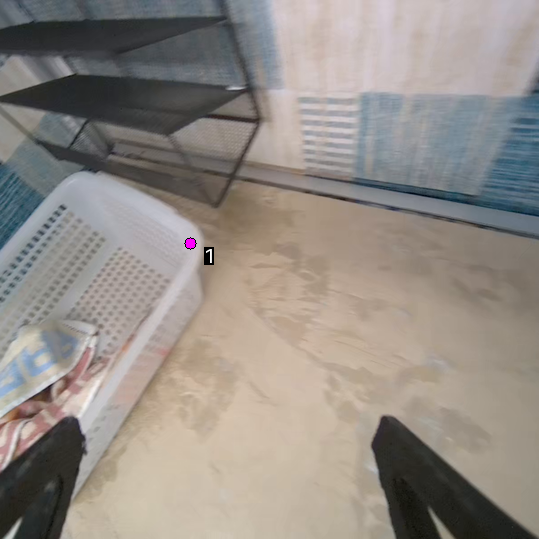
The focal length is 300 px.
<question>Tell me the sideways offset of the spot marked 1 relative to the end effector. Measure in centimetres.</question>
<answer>3.4 to the left</answer>
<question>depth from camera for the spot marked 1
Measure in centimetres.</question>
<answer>29.1</answer>
